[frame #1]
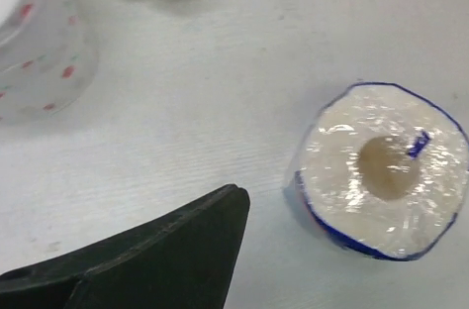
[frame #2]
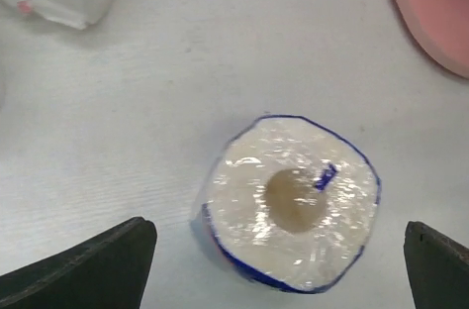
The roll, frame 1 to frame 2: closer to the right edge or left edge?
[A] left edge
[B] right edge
[A]
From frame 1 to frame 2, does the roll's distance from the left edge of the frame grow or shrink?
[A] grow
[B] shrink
[B]
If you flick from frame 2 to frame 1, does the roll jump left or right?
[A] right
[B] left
[A]
